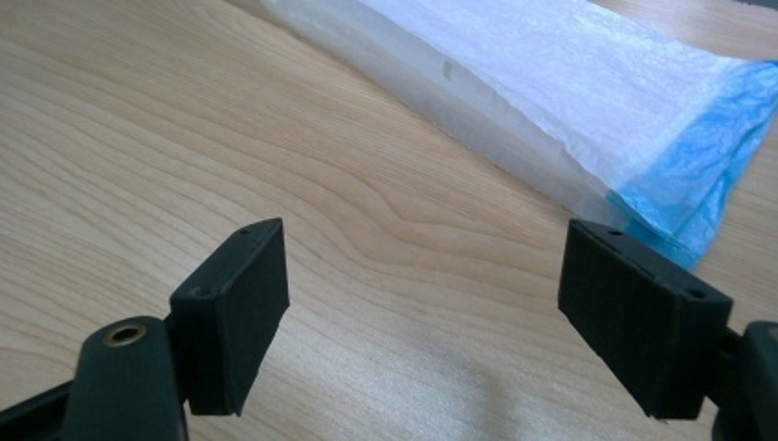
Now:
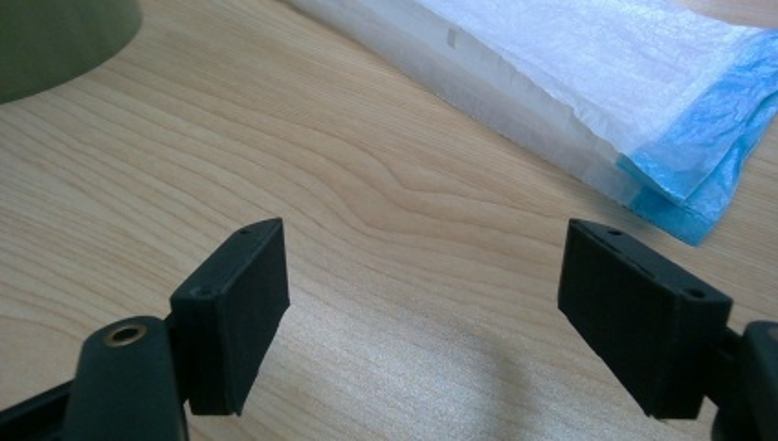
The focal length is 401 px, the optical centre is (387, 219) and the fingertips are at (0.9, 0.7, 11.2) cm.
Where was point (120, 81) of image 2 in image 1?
[122, 107]
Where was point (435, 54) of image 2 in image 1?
[432, 84]
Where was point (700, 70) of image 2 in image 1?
[687, 101]
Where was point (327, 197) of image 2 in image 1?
[325, 228]
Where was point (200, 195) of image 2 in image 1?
[201, 225]
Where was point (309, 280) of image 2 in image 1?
[306, 311]
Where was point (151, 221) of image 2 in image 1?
[152, 251]
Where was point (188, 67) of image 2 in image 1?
[189, 93]
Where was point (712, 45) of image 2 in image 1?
[699, 76]
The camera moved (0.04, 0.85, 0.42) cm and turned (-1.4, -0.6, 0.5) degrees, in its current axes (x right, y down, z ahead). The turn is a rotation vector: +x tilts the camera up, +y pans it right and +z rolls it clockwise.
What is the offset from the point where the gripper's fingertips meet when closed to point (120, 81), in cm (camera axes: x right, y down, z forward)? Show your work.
Match in image 1: (122, 107)
Lens distortion: small
Without the rotation = (122, 107) rotated by (1.4, 0.6, -0.5) degrees = (125, 99)
Parallax in y = 99 − 81 = 18 px
Pixels from centre = 99 − 219 = -120 px
Depth = (focal length × move down − pixels from centre × move ahead) / parallax = (401 × 0.85 − (-120) × 0.42) / 18 = (340.85 − (-50.4)) / 18 = 391.25 / 18 = 21.7 cm
Right of the camera ≈ -14.7 cm
Down from the camera ≈ -7.6 cm
Offset = (right, down, depth) − fingertips = (-14.7, -7.6, 21.7) − (0.9, 0.7, 11.2) = (-15.6, -8.3, 10.5) cm
Between the fingers? no
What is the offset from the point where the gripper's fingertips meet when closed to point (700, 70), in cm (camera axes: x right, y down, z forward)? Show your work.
Match in image 1: (687, 101)
Lens distortion: small
Without the rotation = (687, 101) rotated by (1.4, 0.6, -0.5) degrees = (695, 87)
Parallax in y = 87 − 70 = 17 px
Pixels from centre = 87 − 219 = -132 px
Depth = (focal length × move down − pixels from centre × move ahead) / parallax = (401 × 0.85 − (-132) × 0.42) / 17 = (340.85 − (-55.44)) / 17 = 396.29 / 17 = 23.3 cm
Right of the camera ≈ 18.4 cm
Down from the camera ≈ -8.8 cm
Offset = (right, down, depth) − fingertips = (18.4, -8.8, 23.3) − (0.9, 0.7, 11.2) = (17.5, -9.5, 12.1) cm
Between the fingers? no
